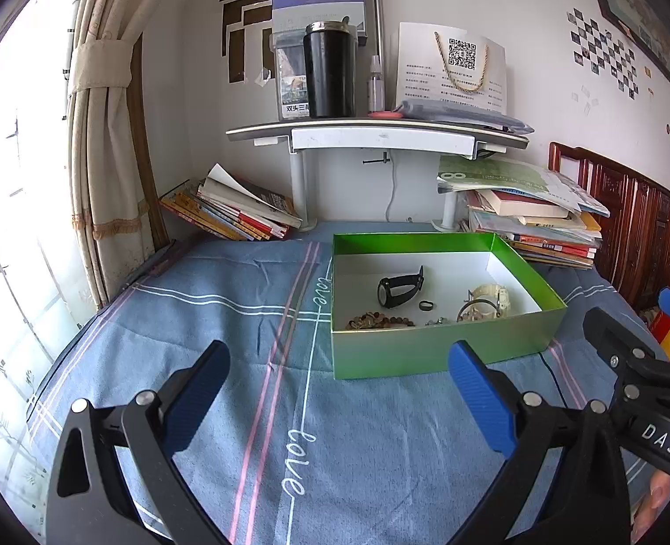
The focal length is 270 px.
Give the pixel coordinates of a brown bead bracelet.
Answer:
[378, 321]

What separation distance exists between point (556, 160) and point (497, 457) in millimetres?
737

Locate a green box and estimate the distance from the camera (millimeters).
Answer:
[426,351], 246 millimeters

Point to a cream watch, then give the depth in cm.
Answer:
(492, 296), 33.3 cm

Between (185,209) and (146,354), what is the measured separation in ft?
1.151

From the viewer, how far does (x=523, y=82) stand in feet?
1.419

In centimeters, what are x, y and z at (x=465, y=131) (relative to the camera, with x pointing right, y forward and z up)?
(17.6, 29.7, 18.9)

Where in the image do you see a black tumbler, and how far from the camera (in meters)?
(329, 70), 0.307 meters

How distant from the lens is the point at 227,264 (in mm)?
482

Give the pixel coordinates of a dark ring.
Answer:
(427,306)

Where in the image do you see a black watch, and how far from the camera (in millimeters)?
[400, 287], 395 millimeters

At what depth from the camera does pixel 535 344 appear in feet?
0.832

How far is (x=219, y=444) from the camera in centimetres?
20.0

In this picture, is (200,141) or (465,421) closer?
(465,421)

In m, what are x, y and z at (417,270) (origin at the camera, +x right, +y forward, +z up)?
(0.134, 0.427, 0.003)

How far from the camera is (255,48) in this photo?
457 mm

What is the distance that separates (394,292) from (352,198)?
0.343 meters

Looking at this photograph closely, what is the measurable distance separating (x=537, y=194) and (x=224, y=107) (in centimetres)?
69.2

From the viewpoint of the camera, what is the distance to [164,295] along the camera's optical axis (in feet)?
1.323

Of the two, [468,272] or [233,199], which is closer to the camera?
[468,272]

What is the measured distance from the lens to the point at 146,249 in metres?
0.460

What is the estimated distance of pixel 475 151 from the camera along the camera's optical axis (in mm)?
310

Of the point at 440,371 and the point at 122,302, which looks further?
the point at 122,302
